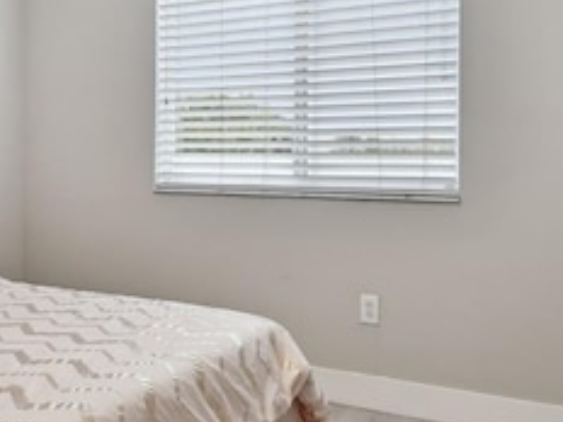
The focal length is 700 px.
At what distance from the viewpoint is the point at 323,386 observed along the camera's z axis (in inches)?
131

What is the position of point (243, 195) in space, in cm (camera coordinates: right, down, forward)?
(-20, -8, 342)

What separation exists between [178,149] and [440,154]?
1.31 m

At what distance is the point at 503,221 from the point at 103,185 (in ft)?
6.64

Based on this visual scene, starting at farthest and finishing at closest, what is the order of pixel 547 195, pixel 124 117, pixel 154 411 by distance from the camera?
pixel 124 117 > pixel 547 195 > pixel 154 411

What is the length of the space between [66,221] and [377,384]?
1.87 m

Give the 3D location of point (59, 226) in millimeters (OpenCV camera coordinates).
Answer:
(-1275, 86, 3894)

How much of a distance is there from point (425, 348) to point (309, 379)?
0.93 m

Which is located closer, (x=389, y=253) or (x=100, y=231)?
(x=389, y=253)

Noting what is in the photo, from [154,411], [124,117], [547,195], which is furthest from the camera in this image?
[124,117]

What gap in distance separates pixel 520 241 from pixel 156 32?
2004 mm

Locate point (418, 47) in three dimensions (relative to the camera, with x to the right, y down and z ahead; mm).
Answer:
(565, -705, 3048)

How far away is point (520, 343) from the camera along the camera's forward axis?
2991 millimetres

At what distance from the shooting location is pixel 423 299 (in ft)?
10.2

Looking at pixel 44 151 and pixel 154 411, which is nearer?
pixel 154 411

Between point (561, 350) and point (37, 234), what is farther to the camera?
point (37, 234)

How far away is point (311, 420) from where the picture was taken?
2417mm

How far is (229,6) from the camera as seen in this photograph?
3.42 meters

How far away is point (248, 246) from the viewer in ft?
11.3

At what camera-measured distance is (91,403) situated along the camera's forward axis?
155 cm

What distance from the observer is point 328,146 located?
128 inches

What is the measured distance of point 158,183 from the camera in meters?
3.62

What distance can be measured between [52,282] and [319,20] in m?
2.08
